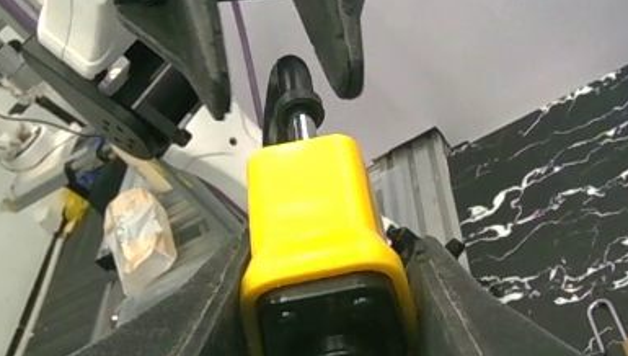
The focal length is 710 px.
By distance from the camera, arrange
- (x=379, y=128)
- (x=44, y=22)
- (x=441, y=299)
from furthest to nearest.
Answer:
(x=379, y=128), (x=44, y=22), (x=441, y=299)

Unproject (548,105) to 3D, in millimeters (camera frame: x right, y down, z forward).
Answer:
(279, -86, 827)

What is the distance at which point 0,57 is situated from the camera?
967 millimetres

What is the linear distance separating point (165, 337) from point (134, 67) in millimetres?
480

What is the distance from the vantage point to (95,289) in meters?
2.683

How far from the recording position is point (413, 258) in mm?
134

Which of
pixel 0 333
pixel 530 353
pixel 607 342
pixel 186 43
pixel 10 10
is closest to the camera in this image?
pixel 530 353

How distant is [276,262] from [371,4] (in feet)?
2.377

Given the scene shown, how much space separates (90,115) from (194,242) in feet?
1.769

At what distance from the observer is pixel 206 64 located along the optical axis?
17.6cm

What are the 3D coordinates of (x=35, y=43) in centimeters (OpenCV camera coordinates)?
(-20.3, -9.8, 52.0)

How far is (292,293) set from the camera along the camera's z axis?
4.45 inches

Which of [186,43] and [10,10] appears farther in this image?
[10,10]

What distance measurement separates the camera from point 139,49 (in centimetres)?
54.8

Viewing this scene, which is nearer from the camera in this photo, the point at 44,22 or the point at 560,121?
the point at 44,22

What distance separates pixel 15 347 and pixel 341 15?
285.0 cm

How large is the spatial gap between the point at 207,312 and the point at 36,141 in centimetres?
147.2

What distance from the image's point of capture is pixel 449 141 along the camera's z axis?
904 mm

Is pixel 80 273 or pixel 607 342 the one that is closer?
pixel 607 342

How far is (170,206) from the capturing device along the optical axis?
113.1 cm

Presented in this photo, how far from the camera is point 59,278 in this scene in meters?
2.969

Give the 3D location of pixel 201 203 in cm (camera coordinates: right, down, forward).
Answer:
(-14.6, 3.3, 93.3)

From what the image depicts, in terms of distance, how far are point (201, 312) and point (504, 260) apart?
25.54 inches
